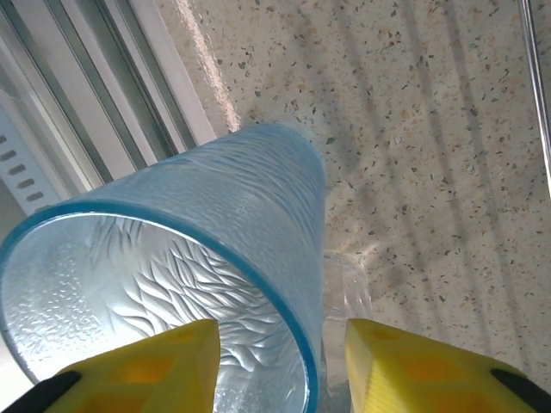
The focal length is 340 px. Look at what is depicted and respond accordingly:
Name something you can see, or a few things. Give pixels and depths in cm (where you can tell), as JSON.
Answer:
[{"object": "aluminium rail", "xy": [112, 95], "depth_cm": 20.4}, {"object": "blue cup", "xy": [215, 232], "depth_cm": 6.4}, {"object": "clear cup", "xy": [346, 297]}]

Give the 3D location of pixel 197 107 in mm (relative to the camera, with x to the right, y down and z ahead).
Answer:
(-46, -60, 196)

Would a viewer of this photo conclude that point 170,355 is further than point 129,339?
No

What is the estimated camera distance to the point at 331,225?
209mm

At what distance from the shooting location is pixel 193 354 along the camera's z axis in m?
0.069

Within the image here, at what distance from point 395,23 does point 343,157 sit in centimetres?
7.0

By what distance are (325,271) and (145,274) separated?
0.128m

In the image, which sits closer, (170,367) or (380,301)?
(170,367)

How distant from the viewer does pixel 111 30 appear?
188 mm

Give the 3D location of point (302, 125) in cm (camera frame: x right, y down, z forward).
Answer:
(1.4, -4.7, 18.8)

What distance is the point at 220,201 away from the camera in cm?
7.5

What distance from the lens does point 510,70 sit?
15.8 centimetres

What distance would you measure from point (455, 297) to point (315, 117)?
5.62 inches

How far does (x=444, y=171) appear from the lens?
0.182 m

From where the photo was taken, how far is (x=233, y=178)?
90 mm

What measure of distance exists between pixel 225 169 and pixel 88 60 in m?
0.163

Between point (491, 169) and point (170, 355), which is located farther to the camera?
point (491, 169)

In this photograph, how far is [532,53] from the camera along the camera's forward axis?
0.503ft
